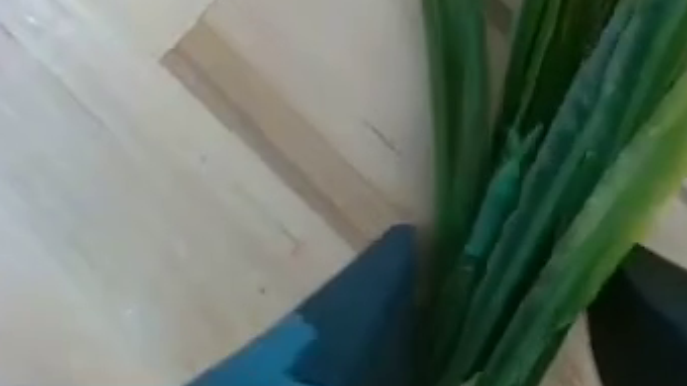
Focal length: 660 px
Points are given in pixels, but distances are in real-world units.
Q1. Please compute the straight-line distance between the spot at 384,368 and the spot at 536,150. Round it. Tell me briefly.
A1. I get 4 centimeters.

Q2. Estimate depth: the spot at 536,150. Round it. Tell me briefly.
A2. Estimated at 9 centimeters.

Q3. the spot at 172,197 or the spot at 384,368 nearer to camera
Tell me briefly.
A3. Closer: the spot at 384,368

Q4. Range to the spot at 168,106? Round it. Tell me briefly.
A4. The depth is 11 centimeters.

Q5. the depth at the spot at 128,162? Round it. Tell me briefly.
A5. It's about 11 centimeters away.

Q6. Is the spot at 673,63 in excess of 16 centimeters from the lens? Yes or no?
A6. No.

